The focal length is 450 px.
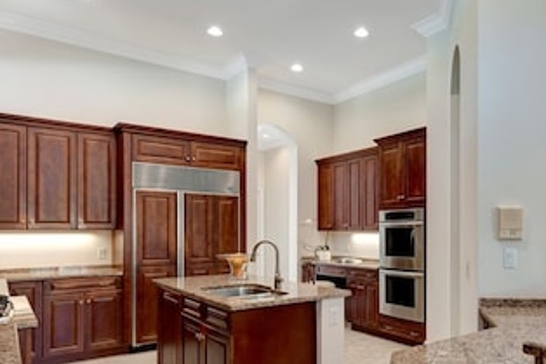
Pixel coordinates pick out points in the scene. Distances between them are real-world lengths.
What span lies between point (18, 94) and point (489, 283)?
508cm

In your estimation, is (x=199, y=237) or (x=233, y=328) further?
(x=199, y=237)

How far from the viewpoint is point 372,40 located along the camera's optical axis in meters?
5.25

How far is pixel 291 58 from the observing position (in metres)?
5.97

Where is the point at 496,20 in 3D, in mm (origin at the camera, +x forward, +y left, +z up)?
(2353, -1223, 880)

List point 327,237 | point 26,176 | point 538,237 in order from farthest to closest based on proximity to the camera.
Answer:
point 327,237, point 26,176, point 538,237

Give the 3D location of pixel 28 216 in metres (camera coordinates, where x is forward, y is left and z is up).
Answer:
(5.14, 2.30, -0.39)

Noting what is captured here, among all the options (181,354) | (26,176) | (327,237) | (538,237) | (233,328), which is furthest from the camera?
(327,237)

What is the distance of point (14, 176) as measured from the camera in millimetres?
5124

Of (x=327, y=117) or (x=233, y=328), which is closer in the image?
(x=233, y=328)

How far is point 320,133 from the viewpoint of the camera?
23.9 feet

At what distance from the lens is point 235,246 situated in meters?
5.69

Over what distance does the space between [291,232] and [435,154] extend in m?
3.60

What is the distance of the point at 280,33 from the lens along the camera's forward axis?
529 centimetres

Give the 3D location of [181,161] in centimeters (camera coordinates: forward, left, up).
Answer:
(554, 94, 20)

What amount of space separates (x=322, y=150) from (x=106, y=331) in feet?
12.8

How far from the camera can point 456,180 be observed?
3.68 metres

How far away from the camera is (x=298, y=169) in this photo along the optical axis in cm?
705

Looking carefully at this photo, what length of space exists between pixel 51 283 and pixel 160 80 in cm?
266

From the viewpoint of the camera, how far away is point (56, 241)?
5.57 meters

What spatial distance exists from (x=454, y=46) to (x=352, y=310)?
3675 millimetres

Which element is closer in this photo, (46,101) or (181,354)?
(181,354)

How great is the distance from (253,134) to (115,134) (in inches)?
60.2
